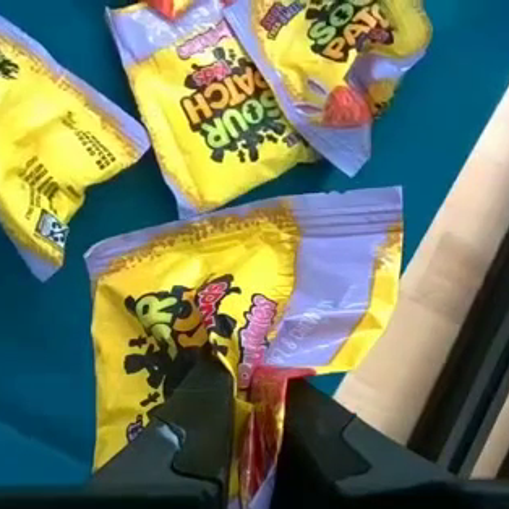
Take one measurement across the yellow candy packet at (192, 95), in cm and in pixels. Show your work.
Real span ≈ 4.7 cm
Opposite edges: (142, 118), (256, 68)
Apparent span = √((256 - 142)² + (118 - 68)²) = 124 px
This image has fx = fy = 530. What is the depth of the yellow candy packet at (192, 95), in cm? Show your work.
Depth = focal length · real span / apparent span = 530 · 4.7 / 124 = 20.1 cm
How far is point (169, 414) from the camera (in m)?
0.08
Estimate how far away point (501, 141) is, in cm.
23.5
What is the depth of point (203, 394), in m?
0.08
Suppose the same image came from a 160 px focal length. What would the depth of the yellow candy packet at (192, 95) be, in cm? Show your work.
Depth = focal length · real span / apparent span = 160 · 4.7 / 124 = 6.1 cm
